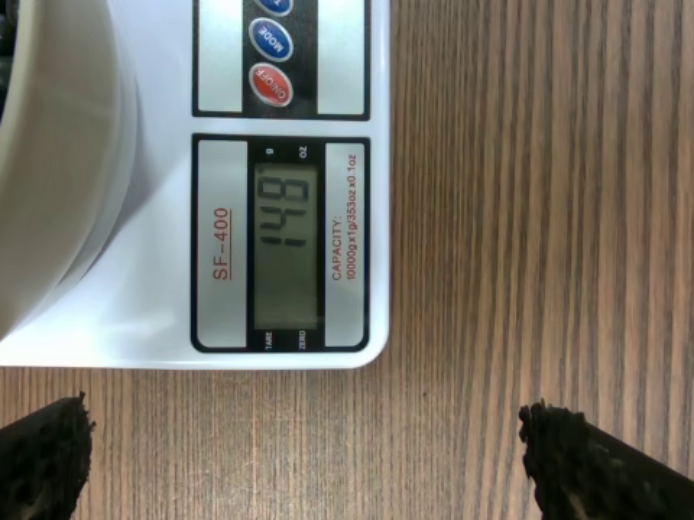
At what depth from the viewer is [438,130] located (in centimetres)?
16.7

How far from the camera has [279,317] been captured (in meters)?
0.146

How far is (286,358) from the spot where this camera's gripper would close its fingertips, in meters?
0.053

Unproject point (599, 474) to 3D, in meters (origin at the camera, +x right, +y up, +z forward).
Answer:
(0.041, -0.035, 0.078)

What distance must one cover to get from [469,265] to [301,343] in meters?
0.065

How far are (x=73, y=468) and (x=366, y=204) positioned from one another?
0.104 m

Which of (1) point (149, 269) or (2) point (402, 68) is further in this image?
(2) point (402, 68)

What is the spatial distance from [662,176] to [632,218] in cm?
1.8

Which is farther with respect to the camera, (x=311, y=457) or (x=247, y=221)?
(x=311, y=457)

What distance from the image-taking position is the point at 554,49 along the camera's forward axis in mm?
168

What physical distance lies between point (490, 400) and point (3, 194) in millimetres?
155

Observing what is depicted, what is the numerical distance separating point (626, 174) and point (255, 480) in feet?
0.560

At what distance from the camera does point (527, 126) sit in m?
0.168

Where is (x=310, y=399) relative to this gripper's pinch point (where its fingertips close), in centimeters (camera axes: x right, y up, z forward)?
(-0.7, -1.6, 7.2)

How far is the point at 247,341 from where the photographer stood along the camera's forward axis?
145 millimetres

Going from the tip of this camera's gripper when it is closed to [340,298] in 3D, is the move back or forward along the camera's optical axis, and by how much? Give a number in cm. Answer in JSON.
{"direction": "forward", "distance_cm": 5.4}

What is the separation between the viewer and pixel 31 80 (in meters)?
0.070

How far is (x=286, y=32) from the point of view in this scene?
0.484 feet

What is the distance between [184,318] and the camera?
0.143 meters

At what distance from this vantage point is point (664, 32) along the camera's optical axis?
0.556 ft

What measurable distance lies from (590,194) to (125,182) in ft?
0.513

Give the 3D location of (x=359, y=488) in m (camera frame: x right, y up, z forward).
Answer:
(0.004, -0.082, 0.167)

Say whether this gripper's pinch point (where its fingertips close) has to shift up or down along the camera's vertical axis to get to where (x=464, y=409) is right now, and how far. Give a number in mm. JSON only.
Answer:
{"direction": "down", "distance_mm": 19}

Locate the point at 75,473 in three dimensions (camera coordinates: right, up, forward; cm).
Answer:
(-5.3, -4.1, 8.7)
